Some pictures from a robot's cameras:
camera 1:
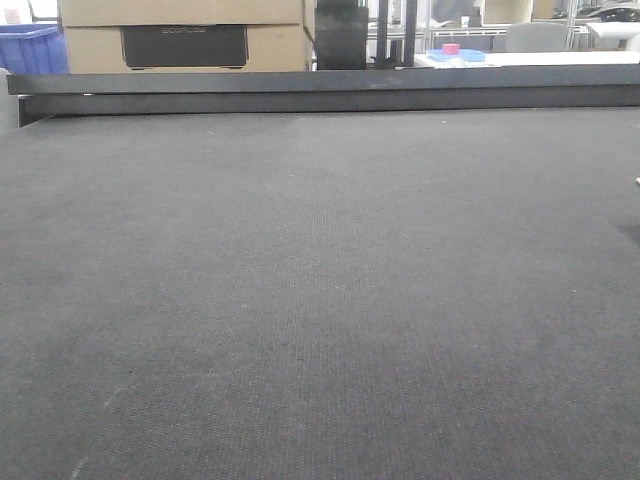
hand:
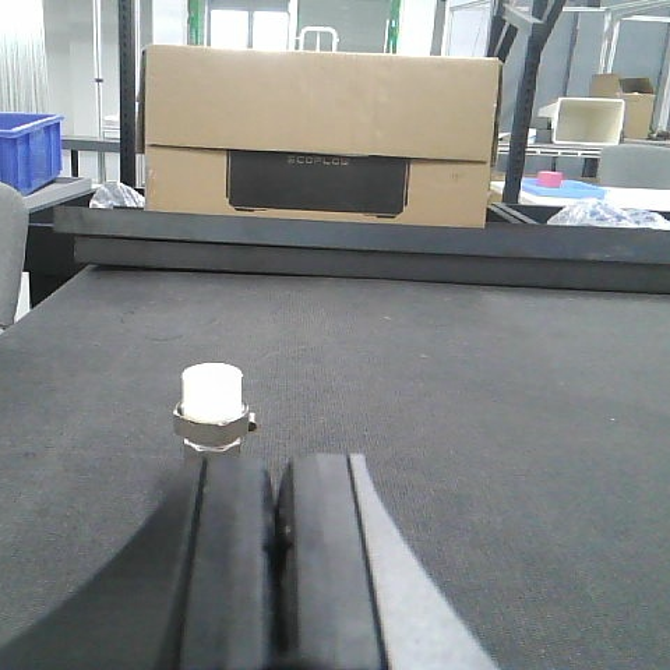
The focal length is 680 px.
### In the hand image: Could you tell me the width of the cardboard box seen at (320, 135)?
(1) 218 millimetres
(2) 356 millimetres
1

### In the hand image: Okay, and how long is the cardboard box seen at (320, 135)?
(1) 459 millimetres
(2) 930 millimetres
1

